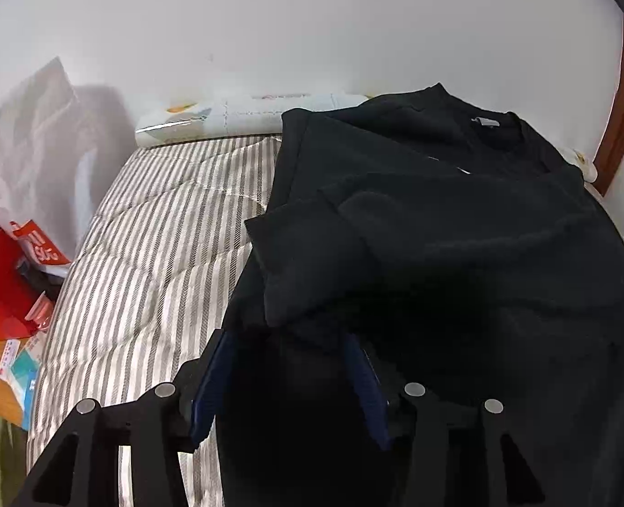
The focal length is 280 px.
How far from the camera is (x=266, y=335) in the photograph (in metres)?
0.132

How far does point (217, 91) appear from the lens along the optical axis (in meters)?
0.285

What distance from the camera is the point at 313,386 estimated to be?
118 mm

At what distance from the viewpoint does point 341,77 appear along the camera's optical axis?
0.291 metres

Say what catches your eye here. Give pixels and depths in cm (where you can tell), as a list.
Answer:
- white packet (226,117): 26.8 cm
- black T-shirt (453,231)
- white bag (34,153)
- grey-and-white striped mattress (148,267): 17.2 cm

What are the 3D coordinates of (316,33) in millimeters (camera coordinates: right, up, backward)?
(11, 251, -247)

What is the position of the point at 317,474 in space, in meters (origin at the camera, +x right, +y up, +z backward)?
(0.005, -0.095, -0.093)

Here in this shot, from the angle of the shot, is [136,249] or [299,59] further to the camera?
[299,59]

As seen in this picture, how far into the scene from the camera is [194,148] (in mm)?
277

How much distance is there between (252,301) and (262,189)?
0.122 m

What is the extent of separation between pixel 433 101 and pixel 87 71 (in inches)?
17.12

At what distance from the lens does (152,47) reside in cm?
22.1

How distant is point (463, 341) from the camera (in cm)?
13.4

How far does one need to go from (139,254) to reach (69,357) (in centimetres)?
9.3

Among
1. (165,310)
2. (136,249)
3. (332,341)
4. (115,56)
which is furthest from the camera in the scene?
(115,56)

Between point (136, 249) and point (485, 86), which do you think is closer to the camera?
point (136, 249)

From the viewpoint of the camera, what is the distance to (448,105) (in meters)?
0.275

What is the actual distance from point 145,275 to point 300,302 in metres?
0.116
